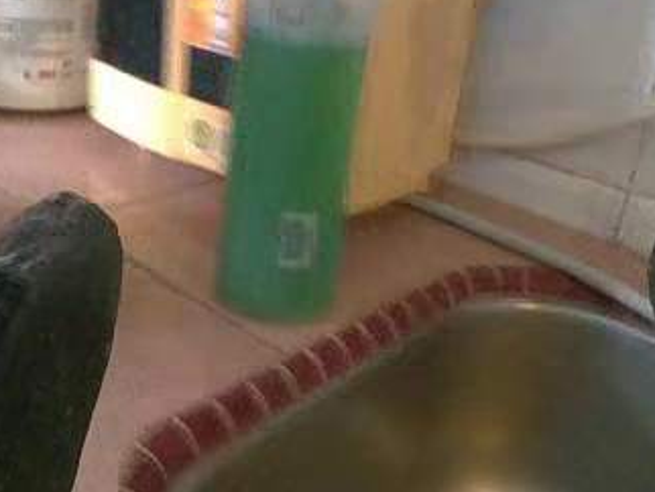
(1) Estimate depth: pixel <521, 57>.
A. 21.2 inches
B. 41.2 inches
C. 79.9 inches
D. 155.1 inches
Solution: A
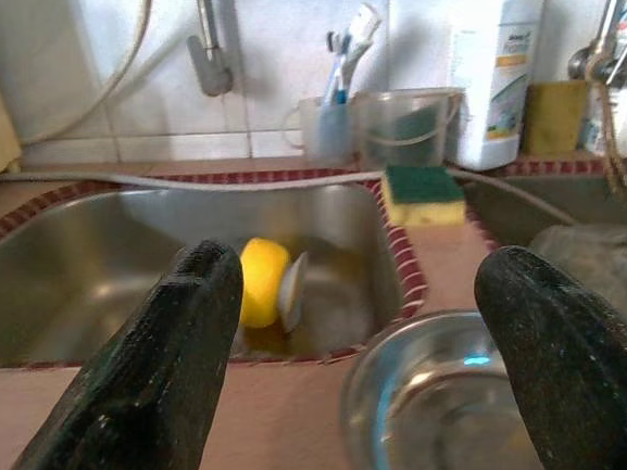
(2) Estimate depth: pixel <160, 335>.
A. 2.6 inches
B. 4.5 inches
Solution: A
